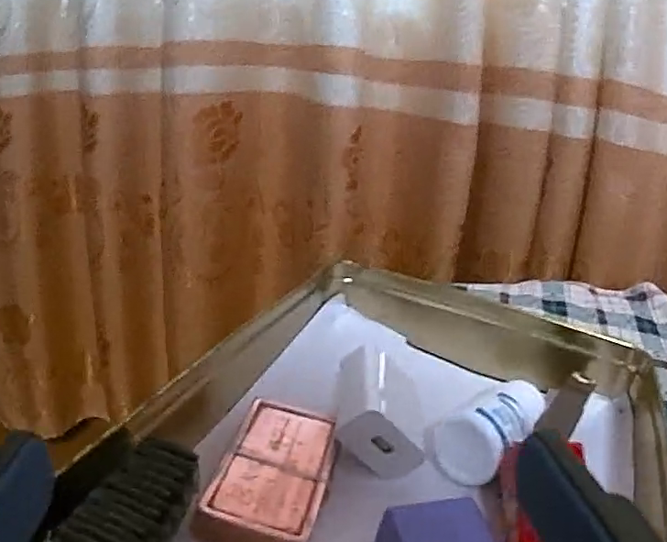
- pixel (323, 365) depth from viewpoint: 29.4 cm
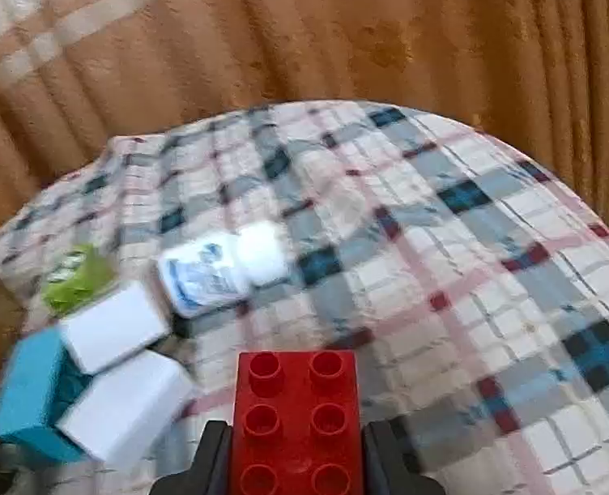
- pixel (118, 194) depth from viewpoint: 38.0 cm
